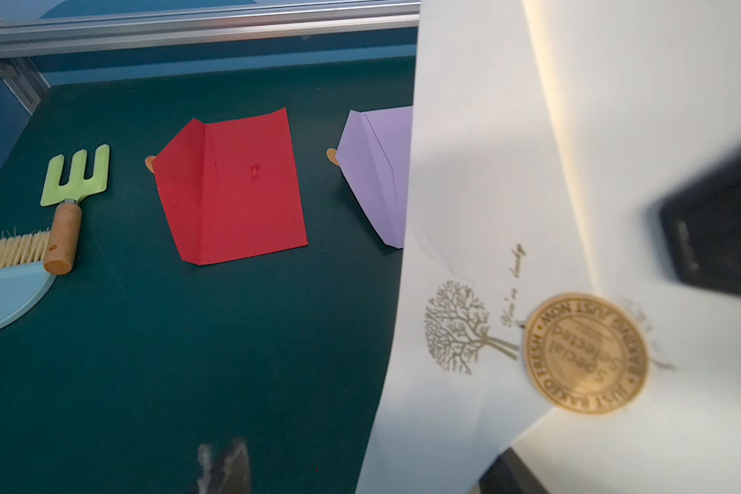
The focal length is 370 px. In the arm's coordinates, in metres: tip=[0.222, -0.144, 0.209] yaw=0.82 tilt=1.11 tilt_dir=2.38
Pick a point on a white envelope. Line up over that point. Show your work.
White envelope: at (642, 47)
Spot straight below the gripper: (364, 446)
Gap right in the picture ≈ 0.052 m
Gap up in the picture ≈ 0.051 m
Picture right, in the arm's axes = (cos(yaw), sin(yaw)) = (cos(0.82), sin(0.82)) = (0.682, 0.731)
Picture up, in the arm's axes = (-sin(yaw), cos(yaw)) = (-0.731, 0.682)
Move = gap right × picture right + gap up × picture up = 0.052 × (0.682, 0.731) + 0.051 × (-0.731, 0.682) = (-0.002, 0.073) m
New position = tip + move = (0.222, -0.144) + (-0.002, 0.073) = (0.220, -0.071) m
Length of the move = √((-0.002)² + 0.073²) = 0.073 m
Lined up before the move (within 0.02 m)? 0.073 ≥ 0.02, so no
